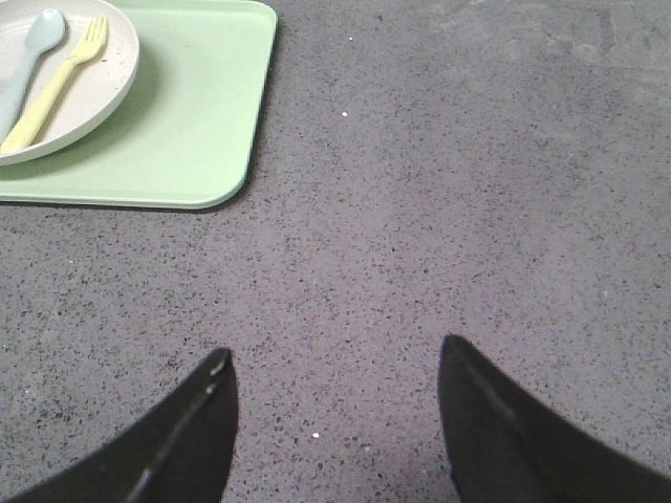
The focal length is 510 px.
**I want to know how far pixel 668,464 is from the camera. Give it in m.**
0.269 metres

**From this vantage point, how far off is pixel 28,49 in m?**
0.474 metres

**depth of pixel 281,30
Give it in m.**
0.506 metres

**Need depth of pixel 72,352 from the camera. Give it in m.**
0.305 metres

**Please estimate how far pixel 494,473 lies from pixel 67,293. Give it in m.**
0.313 metres

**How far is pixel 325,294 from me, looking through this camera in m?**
0.329 metres

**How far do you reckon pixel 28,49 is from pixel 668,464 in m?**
0.574 metres

